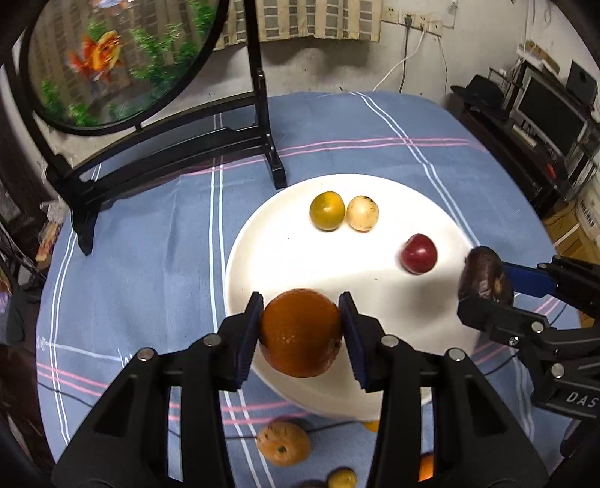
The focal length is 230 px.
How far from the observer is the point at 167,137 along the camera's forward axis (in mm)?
381

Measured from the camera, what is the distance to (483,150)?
346 mm

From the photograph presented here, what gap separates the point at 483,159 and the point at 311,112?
0.351 meters

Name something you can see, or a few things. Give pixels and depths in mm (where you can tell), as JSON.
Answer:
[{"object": "orange", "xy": [300, 332], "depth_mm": 93}, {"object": "black-framed round goldfish screen", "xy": [112, 63]}, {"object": "white plate", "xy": [300, 258], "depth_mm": 238}, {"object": "monitor", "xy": [543, 105]}, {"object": "blue striped tablecloth", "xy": [157, 262], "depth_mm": 239}]

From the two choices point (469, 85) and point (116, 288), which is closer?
point (116, 288)

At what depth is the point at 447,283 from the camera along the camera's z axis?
207 millimetres

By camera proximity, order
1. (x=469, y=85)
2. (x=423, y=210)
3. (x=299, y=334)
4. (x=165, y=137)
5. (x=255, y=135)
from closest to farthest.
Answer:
(x=299, y=334)
(x=423, y=210)
(x=255, y=135)
(x=165, y=137)
(x=469, y=85)

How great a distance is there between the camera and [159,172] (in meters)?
0.295

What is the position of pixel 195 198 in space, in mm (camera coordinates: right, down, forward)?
(-145, -56, 296)

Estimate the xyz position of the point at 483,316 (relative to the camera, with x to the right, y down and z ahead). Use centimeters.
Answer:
(9.4, 4.0, 8.5)

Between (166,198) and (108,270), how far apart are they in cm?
13.8

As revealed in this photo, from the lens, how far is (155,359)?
0.060m

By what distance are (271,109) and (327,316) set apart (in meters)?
0.429

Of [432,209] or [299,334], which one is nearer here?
[299,334]

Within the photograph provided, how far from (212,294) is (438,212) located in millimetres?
269

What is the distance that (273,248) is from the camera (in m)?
0.237

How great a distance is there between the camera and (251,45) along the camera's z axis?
0.194 meters

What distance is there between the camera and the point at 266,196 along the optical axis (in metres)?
0.297
